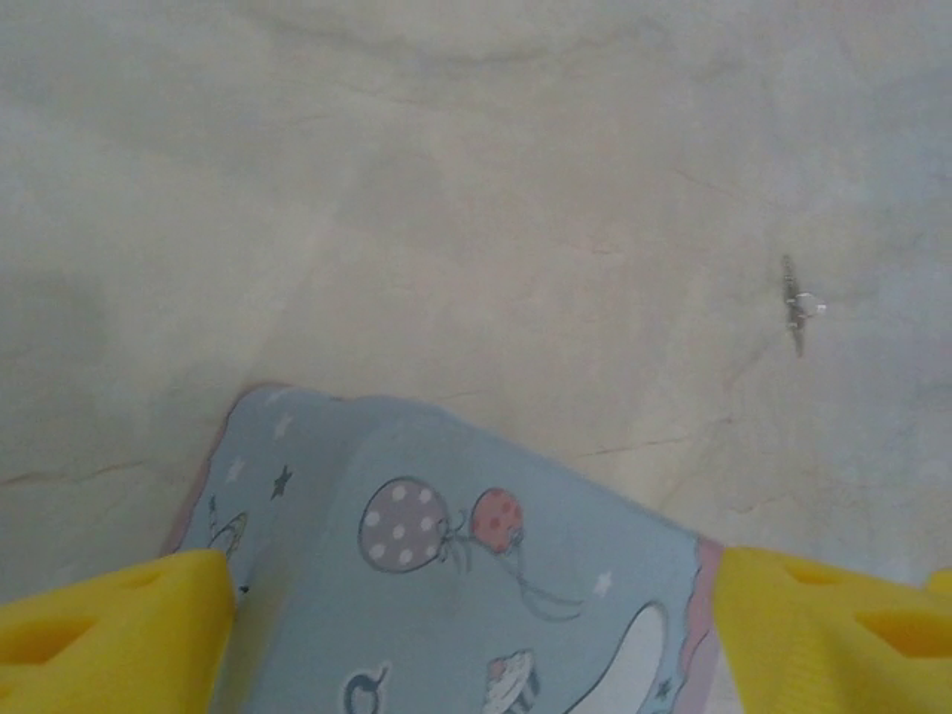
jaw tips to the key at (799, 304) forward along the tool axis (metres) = 0.245
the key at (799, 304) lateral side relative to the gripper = right
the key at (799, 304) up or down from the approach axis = down
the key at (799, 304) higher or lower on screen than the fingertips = higher
